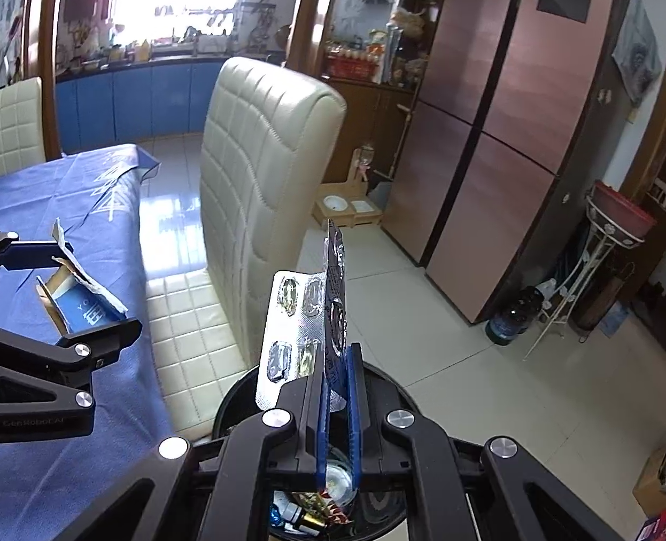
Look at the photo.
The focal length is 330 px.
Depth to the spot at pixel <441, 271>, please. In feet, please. 5.1
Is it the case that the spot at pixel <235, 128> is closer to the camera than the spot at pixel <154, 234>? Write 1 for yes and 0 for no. 1
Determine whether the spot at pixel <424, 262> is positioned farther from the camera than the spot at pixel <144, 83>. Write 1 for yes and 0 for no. 0
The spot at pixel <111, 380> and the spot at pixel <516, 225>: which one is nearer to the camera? spot at pixel <111, 380>
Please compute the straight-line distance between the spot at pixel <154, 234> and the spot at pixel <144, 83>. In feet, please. 5.8
